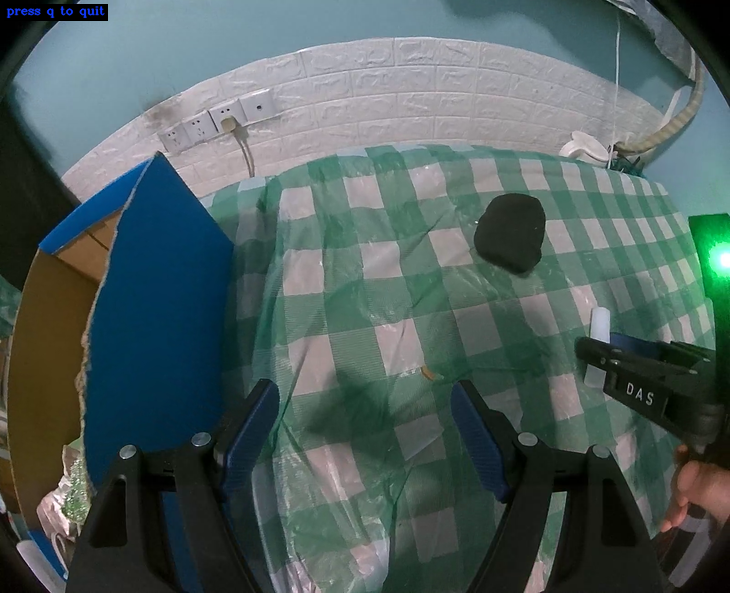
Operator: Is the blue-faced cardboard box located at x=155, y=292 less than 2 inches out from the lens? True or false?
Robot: False.
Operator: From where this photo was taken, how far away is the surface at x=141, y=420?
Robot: 4 inches.
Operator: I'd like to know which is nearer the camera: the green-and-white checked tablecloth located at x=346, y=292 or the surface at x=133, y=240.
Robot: The surface at x=133, y=240.
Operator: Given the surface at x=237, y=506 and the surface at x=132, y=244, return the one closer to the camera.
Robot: The surface at x=132, y=244.
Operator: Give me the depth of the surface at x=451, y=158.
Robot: 9 inches.
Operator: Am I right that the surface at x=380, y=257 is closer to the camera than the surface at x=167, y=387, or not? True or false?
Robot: False.
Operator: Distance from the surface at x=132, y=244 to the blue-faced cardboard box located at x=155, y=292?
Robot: 1 inch.
